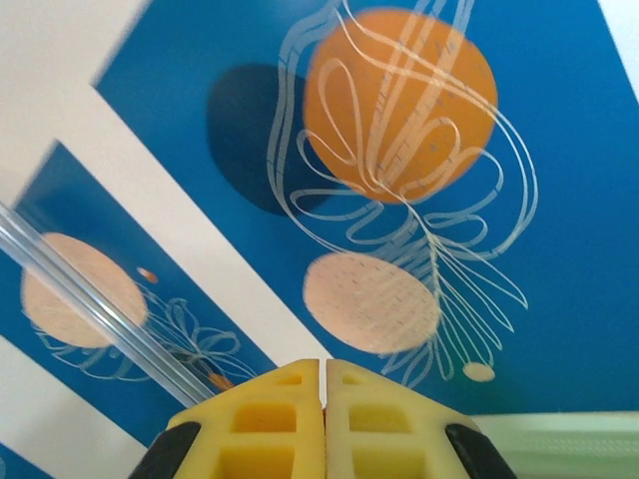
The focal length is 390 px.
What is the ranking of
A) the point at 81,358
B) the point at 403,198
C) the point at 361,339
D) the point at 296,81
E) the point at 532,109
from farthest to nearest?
the point at 81,358, the point at 361,339, the point at 403,198, the point at 296,81, the point at 532,109

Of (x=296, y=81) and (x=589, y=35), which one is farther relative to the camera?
(x=296, y=81)

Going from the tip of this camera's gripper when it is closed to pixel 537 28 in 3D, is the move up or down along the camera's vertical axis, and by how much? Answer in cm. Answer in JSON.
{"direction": "up", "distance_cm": 17.1}

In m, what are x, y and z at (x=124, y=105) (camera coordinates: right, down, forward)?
(-0.213, -0.148, 0.429)

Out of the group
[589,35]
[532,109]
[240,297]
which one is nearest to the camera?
[589,35]

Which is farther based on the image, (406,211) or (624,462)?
(624,462)

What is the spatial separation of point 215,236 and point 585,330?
42.3 cm

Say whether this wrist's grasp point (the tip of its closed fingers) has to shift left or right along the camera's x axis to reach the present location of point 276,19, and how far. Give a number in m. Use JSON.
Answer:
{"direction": "left", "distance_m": 0.035}

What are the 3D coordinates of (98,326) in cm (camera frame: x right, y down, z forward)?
(-41.1, 16.4, 73.1)

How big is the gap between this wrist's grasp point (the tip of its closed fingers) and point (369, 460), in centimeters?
3.2

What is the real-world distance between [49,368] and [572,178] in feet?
2.593

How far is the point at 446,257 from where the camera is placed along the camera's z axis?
1.276 feet

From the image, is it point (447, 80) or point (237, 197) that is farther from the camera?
point (237, 197)

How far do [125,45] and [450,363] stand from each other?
0.504 metres

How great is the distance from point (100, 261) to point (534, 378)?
2.177 feet

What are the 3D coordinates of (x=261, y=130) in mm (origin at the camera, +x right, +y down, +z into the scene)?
(-55, -106, 381)

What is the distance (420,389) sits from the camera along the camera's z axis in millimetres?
541

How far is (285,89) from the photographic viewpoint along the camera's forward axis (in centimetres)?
34.5

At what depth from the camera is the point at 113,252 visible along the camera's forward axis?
626 millimetres

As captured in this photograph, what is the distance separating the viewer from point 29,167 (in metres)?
0.568

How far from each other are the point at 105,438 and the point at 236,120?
0.629m

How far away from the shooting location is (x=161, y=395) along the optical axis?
776mm

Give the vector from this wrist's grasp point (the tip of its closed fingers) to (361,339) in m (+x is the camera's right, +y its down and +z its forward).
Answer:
(0.058, 0.100, 0.427)

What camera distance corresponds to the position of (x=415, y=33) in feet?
0.920

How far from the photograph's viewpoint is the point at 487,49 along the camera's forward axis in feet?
0.884

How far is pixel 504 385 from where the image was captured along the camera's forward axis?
47.2cm

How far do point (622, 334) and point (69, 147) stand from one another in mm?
662
